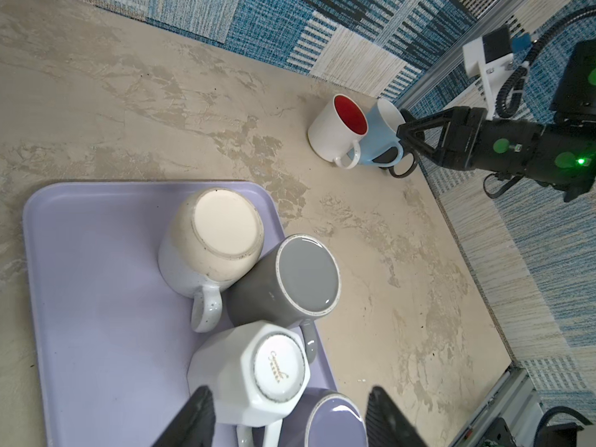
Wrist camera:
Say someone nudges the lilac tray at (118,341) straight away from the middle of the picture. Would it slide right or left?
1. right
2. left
2. left
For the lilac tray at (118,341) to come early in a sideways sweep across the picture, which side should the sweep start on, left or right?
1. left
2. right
1. left
